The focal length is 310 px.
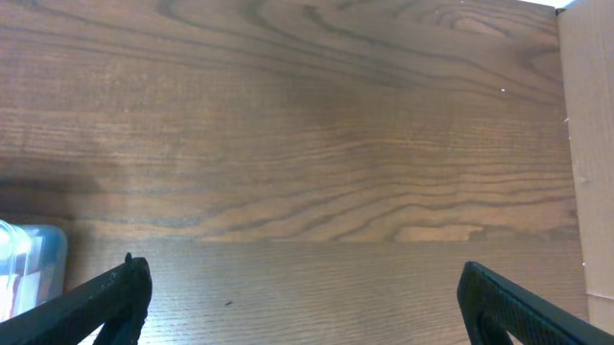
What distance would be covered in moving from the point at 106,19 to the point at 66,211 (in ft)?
0.677

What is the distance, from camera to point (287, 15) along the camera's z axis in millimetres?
379

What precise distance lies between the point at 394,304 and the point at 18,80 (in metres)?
0.463

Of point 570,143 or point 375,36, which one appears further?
point 570,143

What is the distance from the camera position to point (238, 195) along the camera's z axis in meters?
0.338

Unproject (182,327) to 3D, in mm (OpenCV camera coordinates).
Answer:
(-122, 156, 309)

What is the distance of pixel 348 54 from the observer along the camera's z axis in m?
0.391

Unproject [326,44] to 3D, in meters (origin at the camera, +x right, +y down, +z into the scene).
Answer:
(0.028, -0.158, 0.386)

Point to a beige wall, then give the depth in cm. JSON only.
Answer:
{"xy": [586, 144], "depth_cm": 43.1}

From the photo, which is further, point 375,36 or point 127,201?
point 375,36

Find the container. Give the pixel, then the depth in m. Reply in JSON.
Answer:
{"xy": [28, 251], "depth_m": 0.240}

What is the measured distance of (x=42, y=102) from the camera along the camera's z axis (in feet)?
1.014

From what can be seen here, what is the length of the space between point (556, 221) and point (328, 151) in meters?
0.340

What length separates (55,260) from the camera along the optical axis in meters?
0.273

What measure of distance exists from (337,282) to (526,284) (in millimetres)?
259

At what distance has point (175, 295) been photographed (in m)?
0.312

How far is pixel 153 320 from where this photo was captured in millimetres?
304

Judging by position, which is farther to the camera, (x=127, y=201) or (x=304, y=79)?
(x=304, y=79)

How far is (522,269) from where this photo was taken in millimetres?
404
